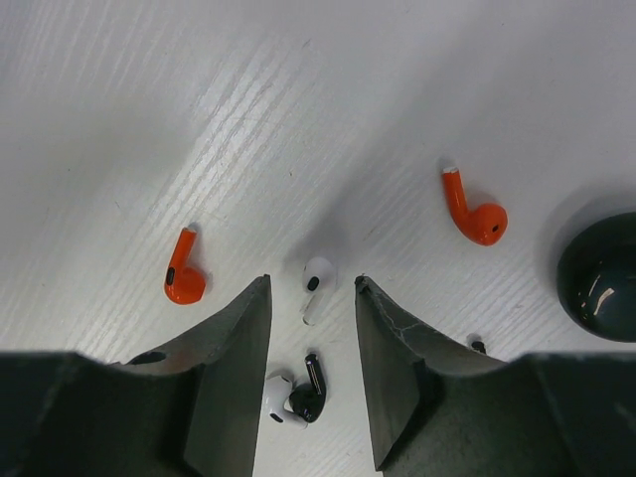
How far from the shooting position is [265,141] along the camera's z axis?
145 mm

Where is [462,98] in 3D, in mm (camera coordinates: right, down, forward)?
(50, -49, 134)

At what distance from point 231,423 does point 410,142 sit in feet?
0.36

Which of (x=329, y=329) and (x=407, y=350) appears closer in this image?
(x=407, y=350)

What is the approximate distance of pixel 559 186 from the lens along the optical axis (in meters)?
0.14

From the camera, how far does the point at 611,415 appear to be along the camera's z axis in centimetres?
3.1

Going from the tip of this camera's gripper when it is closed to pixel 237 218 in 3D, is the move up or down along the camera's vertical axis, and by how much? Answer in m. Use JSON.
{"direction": "up", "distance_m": 0.026}

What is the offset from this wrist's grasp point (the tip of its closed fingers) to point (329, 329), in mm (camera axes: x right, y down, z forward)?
(7, 23, 21)

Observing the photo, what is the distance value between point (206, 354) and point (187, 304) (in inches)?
3.71

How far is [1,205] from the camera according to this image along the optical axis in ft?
0.54

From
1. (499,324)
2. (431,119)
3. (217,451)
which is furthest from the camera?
(499,324)

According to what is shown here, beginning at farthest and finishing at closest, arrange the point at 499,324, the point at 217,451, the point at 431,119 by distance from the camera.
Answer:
the point at 499,324 → the point at 431,119 → the point at 217,451

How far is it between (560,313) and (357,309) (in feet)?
0.29

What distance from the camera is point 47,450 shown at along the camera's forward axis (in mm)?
30

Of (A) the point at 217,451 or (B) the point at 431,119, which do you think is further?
(B) the point at 431,119

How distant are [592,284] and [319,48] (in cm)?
12.6

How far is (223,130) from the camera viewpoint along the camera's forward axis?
145 millimetres

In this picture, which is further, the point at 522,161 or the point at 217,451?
the point at 522,161

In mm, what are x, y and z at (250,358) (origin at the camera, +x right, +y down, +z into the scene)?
(-17, 30, 98)

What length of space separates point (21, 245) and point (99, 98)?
7.8 cm

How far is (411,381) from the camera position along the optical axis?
0.06 m

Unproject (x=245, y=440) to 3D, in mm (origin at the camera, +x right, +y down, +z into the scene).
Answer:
(-17, 48, 93)

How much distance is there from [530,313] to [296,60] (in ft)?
0.45

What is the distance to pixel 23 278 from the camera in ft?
0.58

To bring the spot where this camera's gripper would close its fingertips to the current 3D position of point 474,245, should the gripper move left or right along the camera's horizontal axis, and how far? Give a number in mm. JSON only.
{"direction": "right", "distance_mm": 63}

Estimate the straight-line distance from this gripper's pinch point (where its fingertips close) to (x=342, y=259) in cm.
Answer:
1.7

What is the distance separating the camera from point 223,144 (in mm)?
147
